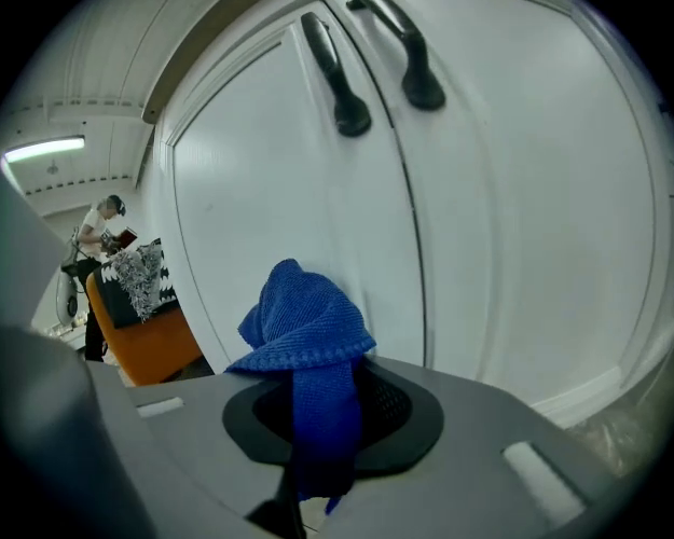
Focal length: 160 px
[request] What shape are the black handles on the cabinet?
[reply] They are long, curved bars that widen into rounded ends.
[request] The surface at 274,382 to the white door at 273,197, how far? Answer in millimeters. No need to be exact. Answer in a sentence.
[reply] The surface at 274,382 and the white door at 273,197 sit about 103 millimetres from each other.
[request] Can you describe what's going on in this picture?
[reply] A gripper holds a blue cloth up close to a pair of white cabinet doors with dark handles. In the background on the left, a person in a light top stands near an orange piece of furniture with patterned and shaggy grey coverings, under a bright ceiling light.
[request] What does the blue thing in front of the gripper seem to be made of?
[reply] It seems to be made of a soft, textured fabric.
